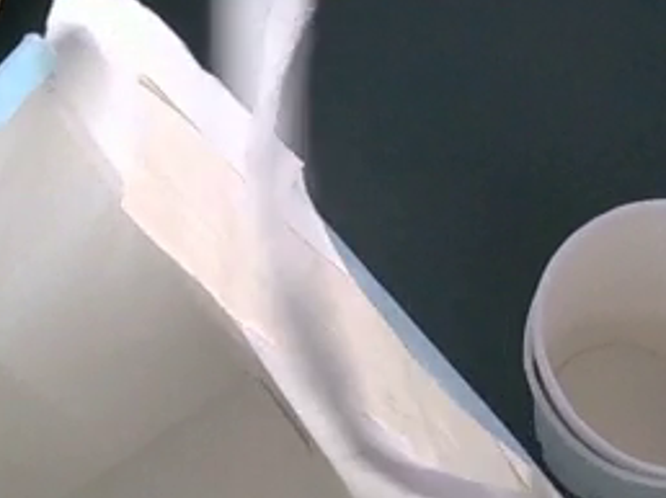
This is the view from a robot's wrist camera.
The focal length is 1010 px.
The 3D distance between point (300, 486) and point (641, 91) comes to 24.2 cm.
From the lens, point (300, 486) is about 41.2 cm away.
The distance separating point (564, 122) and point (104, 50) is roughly 31.7 cm.
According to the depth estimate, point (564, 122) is 47.2 cm from the camera.
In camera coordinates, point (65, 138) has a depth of 21.4 cm.
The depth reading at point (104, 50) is 19.4 cm.
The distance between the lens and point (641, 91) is 47.5 cm.
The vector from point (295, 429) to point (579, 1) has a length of 25.4 cm.
